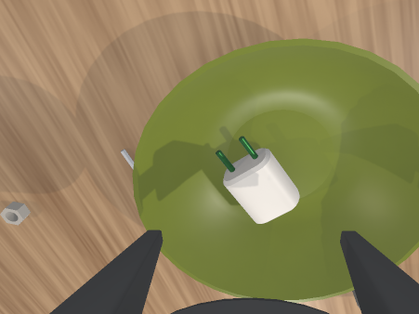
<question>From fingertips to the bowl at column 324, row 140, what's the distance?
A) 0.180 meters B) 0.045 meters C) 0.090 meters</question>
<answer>C)</answer>
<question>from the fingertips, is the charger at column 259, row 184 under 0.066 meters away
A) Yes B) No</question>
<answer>A)</answer>
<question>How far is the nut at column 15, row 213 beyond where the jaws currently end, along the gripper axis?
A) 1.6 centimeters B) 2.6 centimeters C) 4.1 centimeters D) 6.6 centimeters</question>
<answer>D)</answer>
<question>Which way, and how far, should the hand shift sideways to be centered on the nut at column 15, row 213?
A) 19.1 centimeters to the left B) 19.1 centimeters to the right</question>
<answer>A)</answer>
